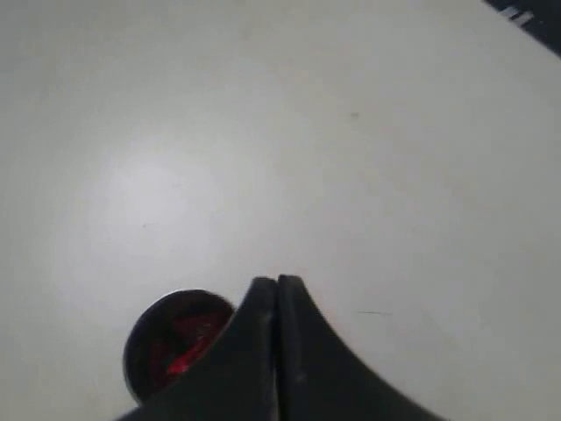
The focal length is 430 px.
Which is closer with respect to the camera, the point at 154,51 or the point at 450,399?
the point at 450,399

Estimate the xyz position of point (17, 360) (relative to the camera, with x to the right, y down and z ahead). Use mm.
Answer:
(-187, 121, 312)

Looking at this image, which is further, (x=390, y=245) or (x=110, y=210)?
(x=110, y=210)

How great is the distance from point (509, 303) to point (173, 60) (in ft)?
1.21

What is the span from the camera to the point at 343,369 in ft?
0.24

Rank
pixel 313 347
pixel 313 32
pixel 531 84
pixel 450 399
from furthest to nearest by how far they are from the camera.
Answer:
pixel 313 32 > pixel 531 84 > pixel 450 399 > pixel 313 347

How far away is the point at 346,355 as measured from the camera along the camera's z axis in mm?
78

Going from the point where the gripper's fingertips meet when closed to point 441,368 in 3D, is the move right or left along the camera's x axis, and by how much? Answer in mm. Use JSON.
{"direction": "right", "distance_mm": 110}

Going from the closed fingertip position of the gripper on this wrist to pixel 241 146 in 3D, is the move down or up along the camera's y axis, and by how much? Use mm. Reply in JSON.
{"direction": "up", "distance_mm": 73}

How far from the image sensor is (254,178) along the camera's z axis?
1.215 feet

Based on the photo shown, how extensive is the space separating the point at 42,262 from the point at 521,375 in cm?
36.0

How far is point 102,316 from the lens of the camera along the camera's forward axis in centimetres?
32.3

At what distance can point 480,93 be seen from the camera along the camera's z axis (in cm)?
39.7

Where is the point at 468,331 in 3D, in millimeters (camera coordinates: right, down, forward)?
(132, 98, 304)

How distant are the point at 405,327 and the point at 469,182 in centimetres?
13.2

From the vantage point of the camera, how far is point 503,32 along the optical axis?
1.406 feet

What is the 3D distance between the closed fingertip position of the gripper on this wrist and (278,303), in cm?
2.3

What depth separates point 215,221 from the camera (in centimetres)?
35.4

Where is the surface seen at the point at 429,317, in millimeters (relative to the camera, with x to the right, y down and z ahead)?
(107, 89, 310)

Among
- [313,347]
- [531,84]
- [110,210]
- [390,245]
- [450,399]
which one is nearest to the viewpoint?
[313,347]

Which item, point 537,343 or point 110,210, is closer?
point 537,343

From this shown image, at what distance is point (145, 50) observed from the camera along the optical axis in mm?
451

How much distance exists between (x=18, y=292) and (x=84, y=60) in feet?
0.79

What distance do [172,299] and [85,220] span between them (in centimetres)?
14.8

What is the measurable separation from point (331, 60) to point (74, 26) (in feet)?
0.93

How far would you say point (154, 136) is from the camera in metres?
0.40

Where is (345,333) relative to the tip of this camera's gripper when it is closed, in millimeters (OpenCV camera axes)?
(48, 69, 187)
